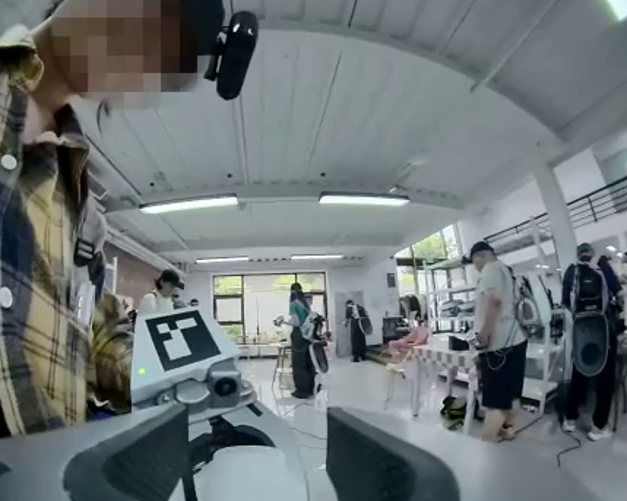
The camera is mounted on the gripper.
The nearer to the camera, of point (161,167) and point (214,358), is point (214,358).
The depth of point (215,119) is 5.9 feet.
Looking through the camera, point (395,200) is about 9.4 feet away.
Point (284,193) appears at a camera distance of 9.7 feet.
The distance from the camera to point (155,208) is 7.0 feet.
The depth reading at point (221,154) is 7.3 feet.
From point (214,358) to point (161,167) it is 9.1 feet.
